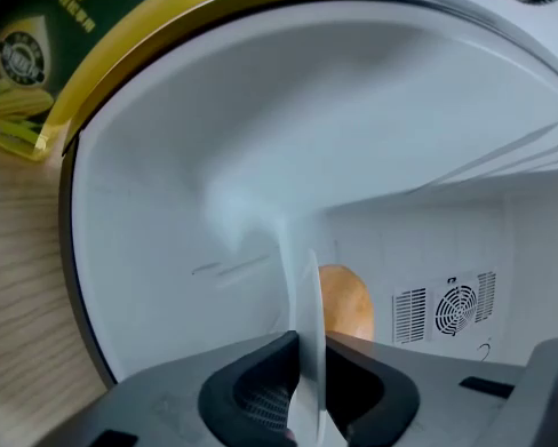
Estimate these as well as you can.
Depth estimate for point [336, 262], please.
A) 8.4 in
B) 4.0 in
A
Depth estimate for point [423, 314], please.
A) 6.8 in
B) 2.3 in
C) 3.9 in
A
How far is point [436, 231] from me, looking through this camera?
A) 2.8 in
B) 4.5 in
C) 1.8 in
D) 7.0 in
D
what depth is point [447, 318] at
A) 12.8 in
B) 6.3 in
B
